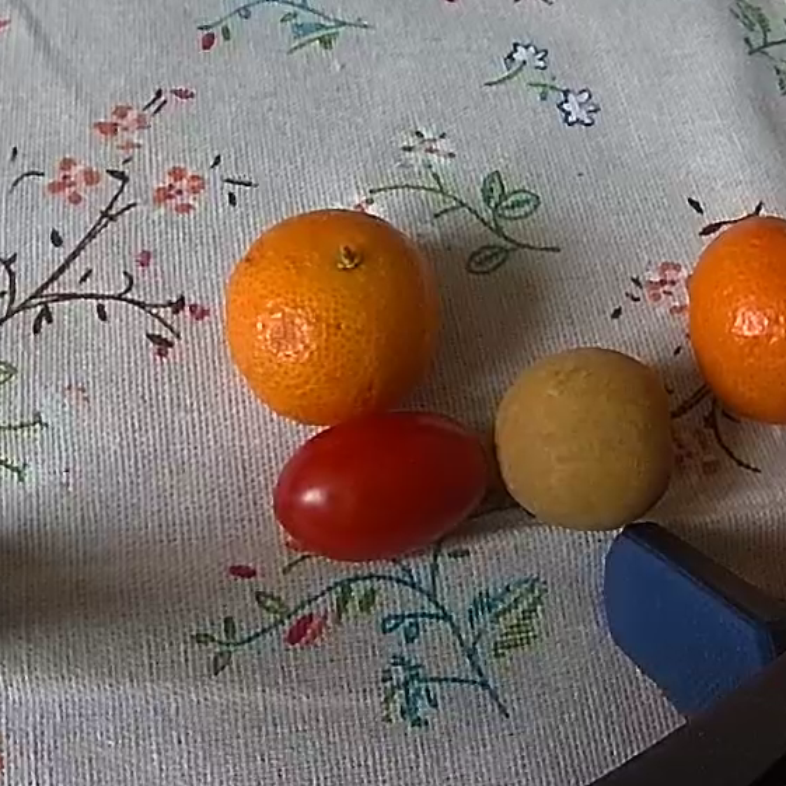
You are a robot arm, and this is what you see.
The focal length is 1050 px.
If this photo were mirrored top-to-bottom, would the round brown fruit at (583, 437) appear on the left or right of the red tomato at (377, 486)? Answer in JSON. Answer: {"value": "right"}
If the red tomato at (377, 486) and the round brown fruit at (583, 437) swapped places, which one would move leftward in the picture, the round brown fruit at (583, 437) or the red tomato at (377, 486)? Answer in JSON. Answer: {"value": "the round brown fruit"}
